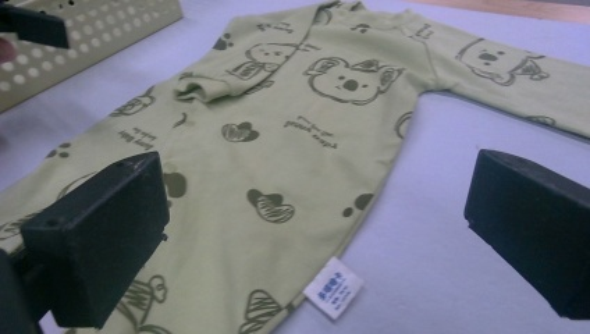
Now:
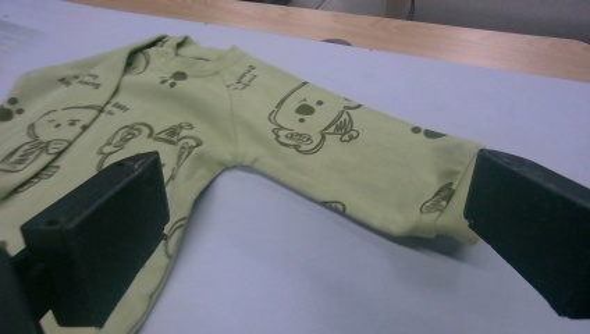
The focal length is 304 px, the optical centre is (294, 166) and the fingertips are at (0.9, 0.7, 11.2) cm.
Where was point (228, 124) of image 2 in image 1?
[424, 59]
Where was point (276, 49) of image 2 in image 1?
[443, 15]
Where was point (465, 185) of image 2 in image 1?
out of view
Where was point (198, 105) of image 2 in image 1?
[388, 47]
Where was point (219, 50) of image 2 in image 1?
[391, 13]
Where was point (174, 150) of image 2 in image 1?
[375, 75]
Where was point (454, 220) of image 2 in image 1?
out of view
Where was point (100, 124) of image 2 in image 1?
[299, 56]
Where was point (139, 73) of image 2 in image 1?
[325, 24]
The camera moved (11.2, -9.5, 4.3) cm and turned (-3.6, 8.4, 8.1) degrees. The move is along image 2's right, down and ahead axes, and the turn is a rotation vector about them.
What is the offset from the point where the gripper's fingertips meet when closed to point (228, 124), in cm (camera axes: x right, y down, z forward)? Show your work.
Same point in image 1: (424, 59)
Lens distortion: small
With the camera's turn undone = (424, 59) rotated by (3.6, -8.4, -8.1) degrees = (360, 29)
Parallax in x = 360 - 228 = 132 px
Pixels from centre = 360 - 294 = 66 px
Depth = (focal length × move right - pixels from centre × move ahead) / parallax = (304 × 11.2 - 66 × 4.3) / 132 = (3404.8 - 283.8) / 132 = 3121 / 132 = 23.6 cm
Right of the camera = (x - centre x) × depth / focal length = (228 - 294) × 23.6 / 304 = -5.1 cm
Down from the camera = (y - centre y) × depth / focal length = (124 - 166) × 23.6 / 304 = -3.3 cm
From the fingertips = (right, down, depth) - fingertips = (-5.1, -3.3, 23.6) - (0.9, 0.7, 11.2) = (-6.0, -4.0, 12.4) cm
Is that point where the fingertips would close? no
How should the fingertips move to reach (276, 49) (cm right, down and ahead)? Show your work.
Same point in image 1: (443, 15)
Lens distortion: small
With the camera's turn undone = (443, 15) rotated by (3.6, -8.4, -8.1) degrees = (372, -17)
Parallax in x = 372 - 276 = 96 px
Pixels from centre = 372 - 294 = 78 px
Depth = (focal length × move right - pixels from centre × move ahead) / parallax = (304 × 11.2 - 78 × 4.3) / 96 = (3404.8 - 335.4) / 96 = 3069.4 / 96 = 32.0 cm
Right of the camera = (x - centre x) × depth / focal length = (276 - 294) × 32.0 / 304 = -1.9 cm
Down from the camera = (y - centre y) × depth / focal length = (49 - 166) × 32.0 / 304 = -12.3 cm
From the fingertips = (right, down, depth) - fingertips = (-1.9, -12.3, 32.0) - (0.9, 0.7, 11.2) = (-2.8, -13.0, 20.8) cm
Is that point where the fingertips would close? no
